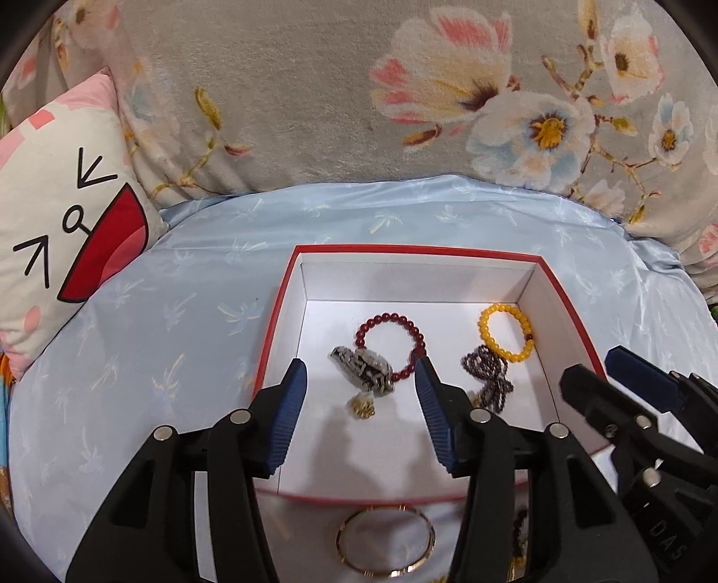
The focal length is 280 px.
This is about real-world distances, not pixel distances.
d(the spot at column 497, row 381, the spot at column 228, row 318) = 10 inches
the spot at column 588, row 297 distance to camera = 10 inches
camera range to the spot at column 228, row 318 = 10 inches
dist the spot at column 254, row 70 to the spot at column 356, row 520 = 18 inches
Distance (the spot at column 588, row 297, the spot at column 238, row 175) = 21 inches
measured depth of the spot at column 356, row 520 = 5 inches
